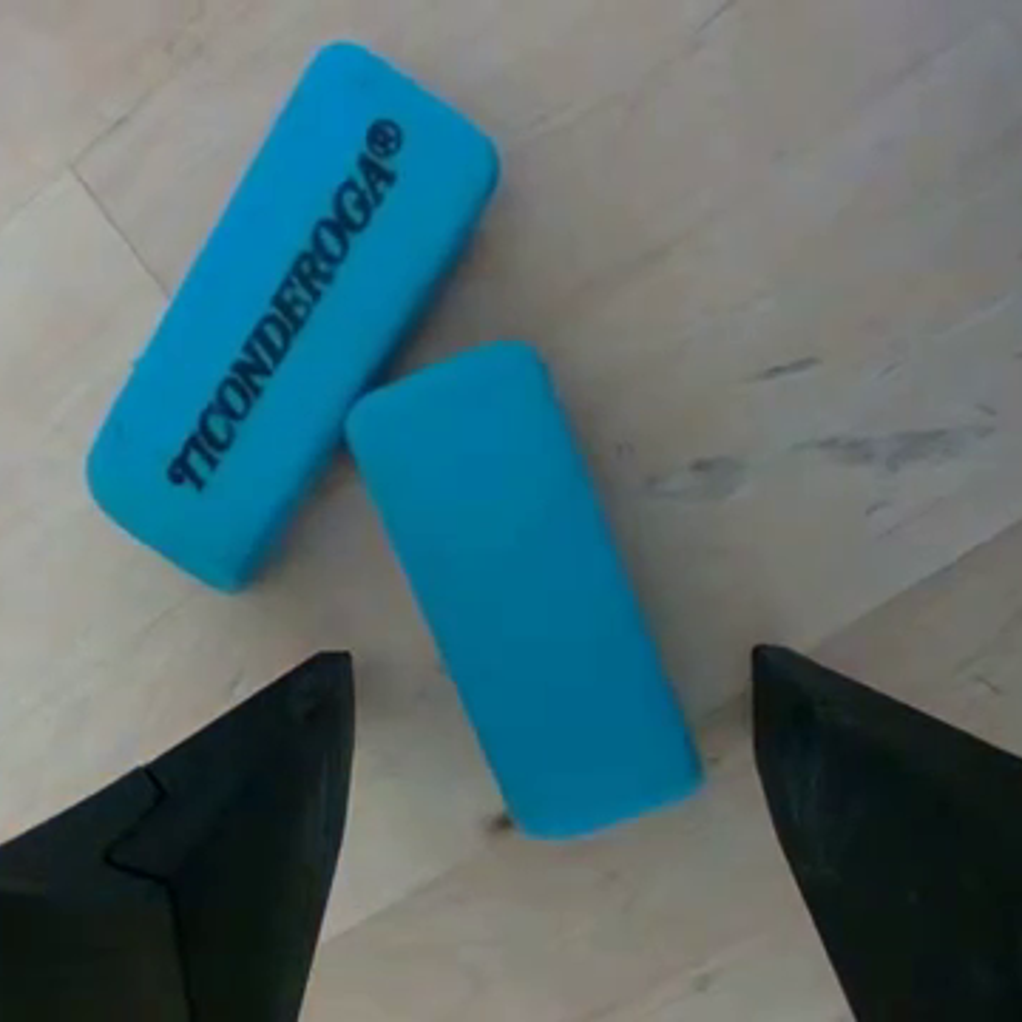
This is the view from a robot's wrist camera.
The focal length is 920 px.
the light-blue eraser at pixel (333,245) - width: 2.0 cm
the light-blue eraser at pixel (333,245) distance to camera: 8.7 cm
